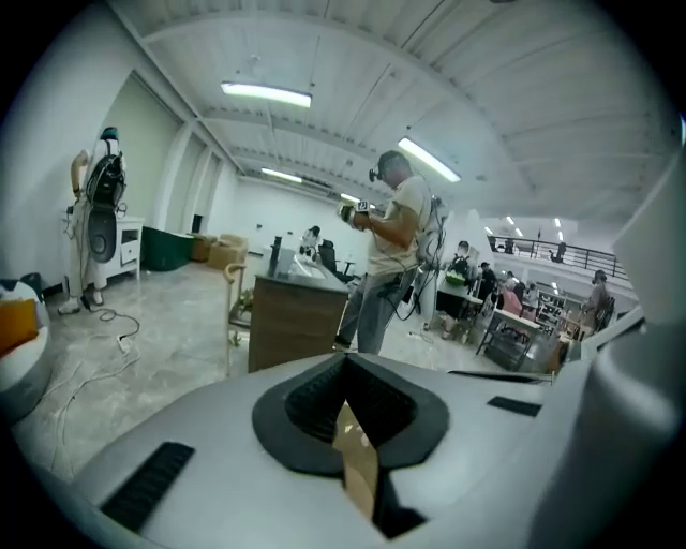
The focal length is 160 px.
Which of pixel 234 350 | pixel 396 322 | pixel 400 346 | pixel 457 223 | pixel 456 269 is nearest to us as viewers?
pixel 234 350

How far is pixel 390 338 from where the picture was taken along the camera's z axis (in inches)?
80.52

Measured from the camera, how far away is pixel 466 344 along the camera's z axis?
2296 millimetres

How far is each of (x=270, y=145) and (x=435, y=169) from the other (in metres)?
3.527

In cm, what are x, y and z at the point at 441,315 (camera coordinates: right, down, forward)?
(197.8, 85.2, 294.8)

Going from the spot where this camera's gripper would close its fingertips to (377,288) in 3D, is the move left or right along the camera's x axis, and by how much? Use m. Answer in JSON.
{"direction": "right", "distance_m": 0.202}

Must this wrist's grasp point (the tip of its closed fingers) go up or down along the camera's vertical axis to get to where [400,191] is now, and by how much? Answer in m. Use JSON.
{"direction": "up", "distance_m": 0.521}

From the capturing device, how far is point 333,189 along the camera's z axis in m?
4.519

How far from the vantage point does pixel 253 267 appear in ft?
11.661

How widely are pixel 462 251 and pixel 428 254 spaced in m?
2.049

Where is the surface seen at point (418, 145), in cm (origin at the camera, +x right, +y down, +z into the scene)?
(99.2, -170.8, 169.7)

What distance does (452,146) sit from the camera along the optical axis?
1717 millimetres

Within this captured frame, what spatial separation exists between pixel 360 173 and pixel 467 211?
2.647 metres

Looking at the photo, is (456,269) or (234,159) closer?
(456,269)

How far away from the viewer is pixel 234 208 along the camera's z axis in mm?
4305

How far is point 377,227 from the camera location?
83.2cm

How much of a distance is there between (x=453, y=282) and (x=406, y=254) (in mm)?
1906

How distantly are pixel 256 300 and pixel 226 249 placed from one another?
108.03 inches

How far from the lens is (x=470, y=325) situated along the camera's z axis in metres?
2.532

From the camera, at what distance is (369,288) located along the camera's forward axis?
1015mm

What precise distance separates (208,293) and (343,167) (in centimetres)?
374.9

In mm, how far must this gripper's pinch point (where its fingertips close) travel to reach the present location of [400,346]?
2073

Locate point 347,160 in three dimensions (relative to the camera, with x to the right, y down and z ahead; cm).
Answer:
(9.1, -248.4, 310.8)

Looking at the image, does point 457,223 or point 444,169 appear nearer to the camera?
point 444,169

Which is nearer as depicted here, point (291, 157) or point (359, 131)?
point (359, 131)

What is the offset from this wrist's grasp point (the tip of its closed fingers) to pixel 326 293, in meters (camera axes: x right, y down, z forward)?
(-0.094, 0.043, 0.691)

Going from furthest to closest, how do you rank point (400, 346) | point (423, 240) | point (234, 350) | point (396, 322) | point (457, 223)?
point (457, 223)
point (396, 322)
point (400, 346)
point (234, 350)
point (423, 240)
